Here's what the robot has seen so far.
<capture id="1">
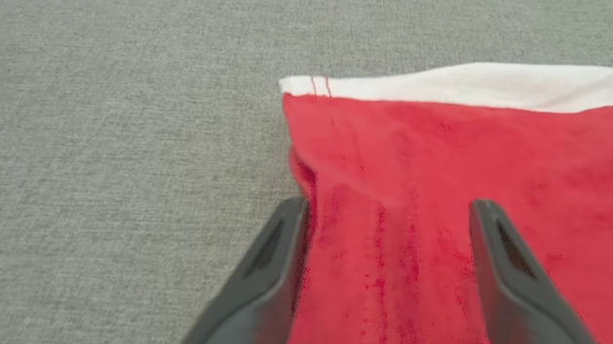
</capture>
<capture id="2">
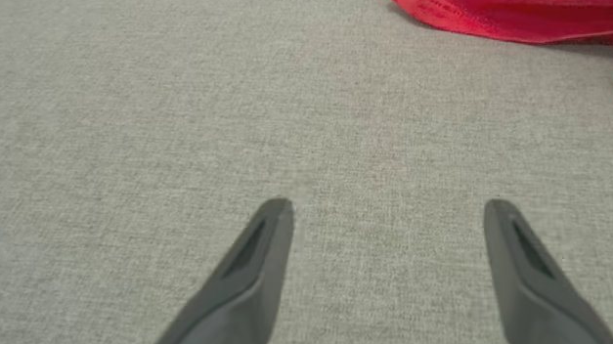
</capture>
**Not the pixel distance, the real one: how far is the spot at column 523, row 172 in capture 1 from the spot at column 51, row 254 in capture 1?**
15.0 cm

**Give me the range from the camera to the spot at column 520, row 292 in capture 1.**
7.6 cm

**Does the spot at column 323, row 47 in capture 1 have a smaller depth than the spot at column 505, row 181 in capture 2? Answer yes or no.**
No

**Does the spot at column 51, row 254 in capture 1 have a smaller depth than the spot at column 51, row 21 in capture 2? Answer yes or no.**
Yes

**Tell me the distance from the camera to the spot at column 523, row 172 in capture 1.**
14.8 cm

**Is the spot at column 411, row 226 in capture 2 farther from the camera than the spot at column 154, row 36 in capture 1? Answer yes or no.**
No

